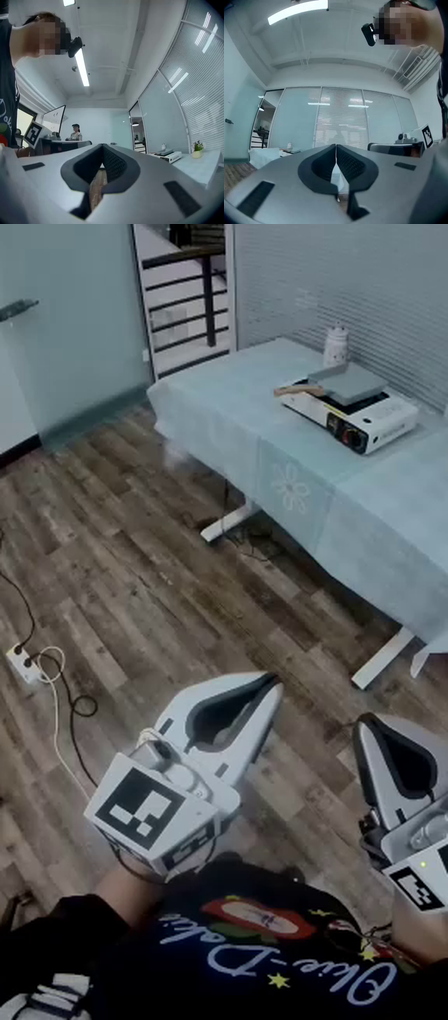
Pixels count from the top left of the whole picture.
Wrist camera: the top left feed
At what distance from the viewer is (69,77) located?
2179mm

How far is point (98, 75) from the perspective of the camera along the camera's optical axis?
8.024 feet

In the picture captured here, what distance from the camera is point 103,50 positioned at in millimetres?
1605

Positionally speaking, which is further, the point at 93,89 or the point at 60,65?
the point at 93,89

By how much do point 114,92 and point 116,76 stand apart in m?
1.012

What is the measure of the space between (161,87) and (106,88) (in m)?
2.443

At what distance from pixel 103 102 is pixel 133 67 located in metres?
2.046

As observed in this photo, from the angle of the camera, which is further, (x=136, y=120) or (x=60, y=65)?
(x=136, y=120)

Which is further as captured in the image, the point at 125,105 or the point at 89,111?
the point at 125,105

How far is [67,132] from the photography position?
2.402 m

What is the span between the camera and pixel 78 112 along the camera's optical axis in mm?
2812

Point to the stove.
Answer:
(167, 156)

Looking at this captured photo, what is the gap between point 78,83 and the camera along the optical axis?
2.553 meters

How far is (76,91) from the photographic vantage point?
301.3 centimetres

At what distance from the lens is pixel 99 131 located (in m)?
2.577

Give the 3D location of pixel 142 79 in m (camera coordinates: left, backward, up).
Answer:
(-0.919, -1.798, 0.954)

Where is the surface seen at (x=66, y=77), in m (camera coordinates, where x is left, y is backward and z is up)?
(1.842, -2.146, 1.441)

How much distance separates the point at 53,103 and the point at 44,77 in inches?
43.97
